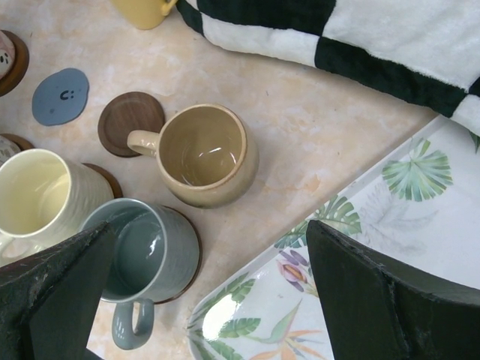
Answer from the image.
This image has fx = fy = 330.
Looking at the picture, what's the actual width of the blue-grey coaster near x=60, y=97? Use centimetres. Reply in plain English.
From the image, the width of the blue-grey coaster near x=60, y=97 is estimated at 9cm.
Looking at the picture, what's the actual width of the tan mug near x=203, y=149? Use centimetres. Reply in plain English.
From the image, the width of the tan mug near x=203, y=149 is estimated at 9cm.
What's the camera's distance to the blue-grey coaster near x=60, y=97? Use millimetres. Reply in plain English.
The blue-grey coaster near x=60, y=97 is at a depth of 445mm.
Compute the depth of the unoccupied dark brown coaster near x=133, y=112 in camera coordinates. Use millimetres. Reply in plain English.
The camera is separated from the unoccupied dark brown coaster near x=133, y=112 by 416mm.
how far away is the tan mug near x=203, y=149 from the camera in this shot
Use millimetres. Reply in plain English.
From where the picture was taken, the tan mug near x=203, y=149 is about 369mm away.
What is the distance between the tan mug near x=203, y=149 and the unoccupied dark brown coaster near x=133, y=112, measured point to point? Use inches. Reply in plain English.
The distance of the tan mug near x=203, y=149 from the unoccupied dark brown coaster near x=133, y=112 is about 5in.
